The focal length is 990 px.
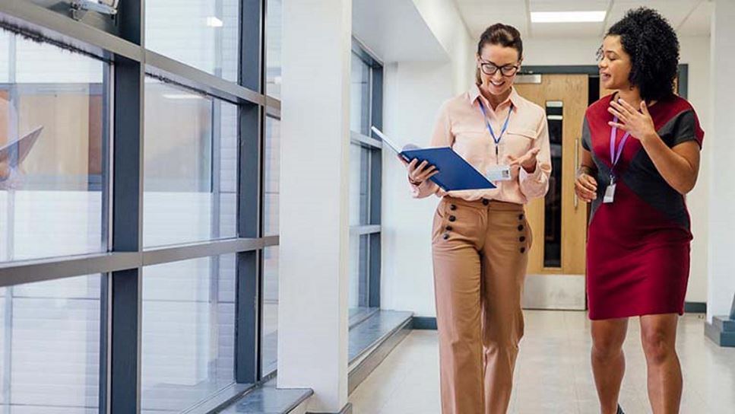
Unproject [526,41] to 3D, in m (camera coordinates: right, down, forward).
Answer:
(1.61, -1.68, 10.07)

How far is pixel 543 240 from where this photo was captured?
10094 mm

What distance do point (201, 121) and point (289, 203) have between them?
1.60 feet

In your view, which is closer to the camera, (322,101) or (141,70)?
(141,70)

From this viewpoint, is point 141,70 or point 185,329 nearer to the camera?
point 141,70

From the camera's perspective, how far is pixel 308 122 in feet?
12.8

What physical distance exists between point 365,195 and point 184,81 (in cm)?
435

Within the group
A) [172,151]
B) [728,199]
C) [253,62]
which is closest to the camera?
[172,151]

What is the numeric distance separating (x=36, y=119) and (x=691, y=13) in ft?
23.7

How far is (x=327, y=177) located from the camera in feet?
12.8

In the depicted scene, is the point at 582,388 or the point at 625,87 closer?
the point at 625,87

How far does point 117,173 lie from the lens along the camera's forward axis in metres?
2.82

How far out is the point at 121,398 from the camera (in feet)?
9.34

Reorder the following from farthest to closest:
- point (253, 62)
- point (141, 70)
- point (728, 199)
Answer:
point (728, 199) > point (253, 62) > point (141, 70)

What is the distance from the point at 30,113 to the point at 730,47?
618cm

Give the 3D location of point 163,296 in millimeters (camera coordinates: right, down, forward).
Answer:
(-682, 299, 3318)

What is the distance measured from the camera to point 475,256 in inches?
126

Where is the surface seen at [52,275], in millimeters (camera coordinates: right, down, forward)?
(-733, 160, 2303)

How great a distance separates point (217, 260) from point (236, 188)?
1.16 feet

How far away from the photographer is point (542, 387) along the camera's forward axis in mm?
5094

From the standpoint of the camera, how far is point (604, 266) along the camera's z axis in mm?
3268

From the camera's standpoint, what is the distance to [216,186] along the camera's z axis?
12.9 feet

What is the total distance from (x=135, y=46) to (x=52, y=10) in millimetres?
436
